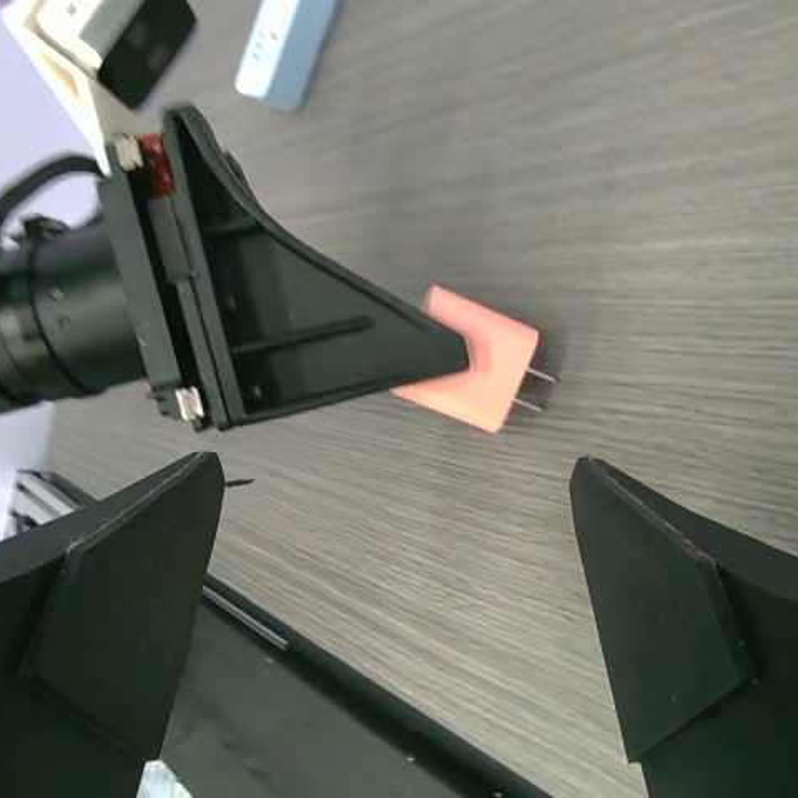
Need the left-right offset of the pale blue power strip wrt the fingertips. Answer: 0.067 m left.
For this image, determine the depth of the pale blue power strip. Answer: 0.382 m.
